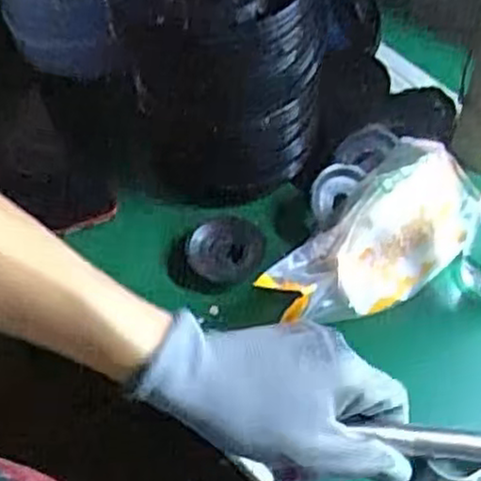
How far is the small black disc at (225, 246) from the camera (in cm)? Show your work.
Endpoints: (184, 251), (265, 251)
True span ≈ 6.5 cm
Apparent span = 265 - 184 = 81 px
Focal length ≈ 730 px
Depth = focal length · true span / apparent span = 730 · 6.5 / 81 = 58.6 cm
